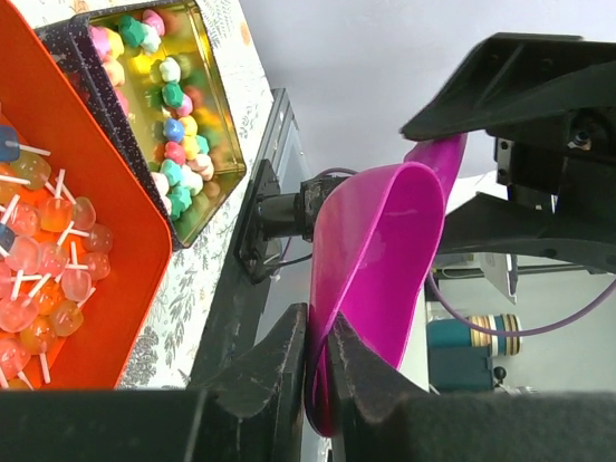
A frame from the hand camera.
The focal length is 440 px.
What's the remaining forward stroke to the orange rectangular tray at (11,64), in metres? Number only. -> 0.144
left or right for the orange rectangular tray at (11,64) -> left
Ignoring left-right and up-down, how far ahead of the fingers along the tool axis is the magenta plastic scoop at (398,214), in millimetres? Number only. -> 53
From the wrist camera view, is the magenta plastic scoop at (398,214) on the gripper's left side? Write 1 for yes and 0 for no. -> 0
